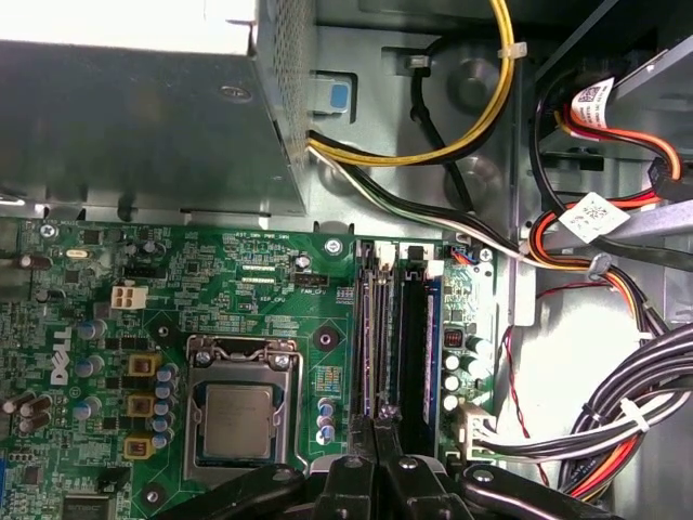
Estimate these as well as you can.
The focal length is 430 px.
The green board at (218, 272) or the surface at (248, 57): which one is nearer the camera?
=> the surface at (248, 57)
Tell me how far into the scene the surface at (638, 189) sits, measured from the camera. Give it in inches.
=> ~8.5 inches
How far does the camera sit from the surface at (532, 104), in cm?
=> ~21.6 centimeters
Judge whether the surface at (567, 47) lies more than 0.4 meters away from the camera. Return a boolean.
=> false
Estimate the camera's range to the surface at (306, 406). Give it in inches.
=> ~7.9 inches
